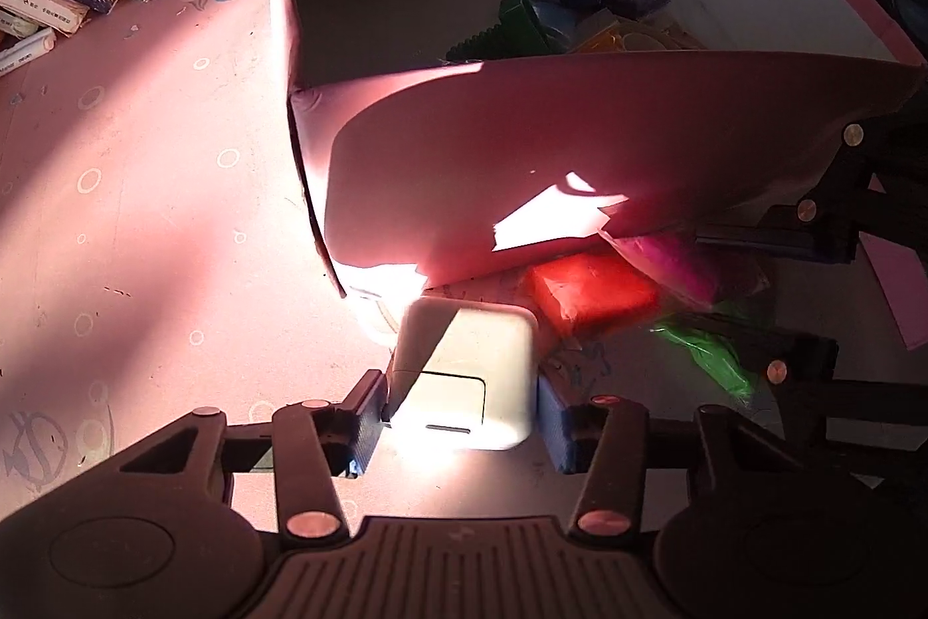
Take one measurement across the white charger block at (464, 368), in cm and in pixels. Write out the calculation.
Actual size ≈ 4.3 cm
Opposite edges: (456, 445), (472, 303)
Size in pixels = √((472 - 456)² + (445 - 303)²) = 143 px
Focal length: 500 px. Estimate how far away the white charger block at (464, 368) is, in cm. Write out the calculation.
Distance = focal length × actual size / size in pixels = 500 × 4.3 / 143 = 15.0 cm
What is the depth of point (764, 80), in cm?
11.9
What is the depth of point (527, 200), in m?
0.146
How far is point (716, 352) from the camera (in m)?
0.177
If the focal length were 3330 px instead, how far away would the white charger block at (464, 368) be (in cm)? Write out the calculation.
Distance = focal length × actual size / size in pixels = 3330 × 4.3 / 143 = 100.1 cm
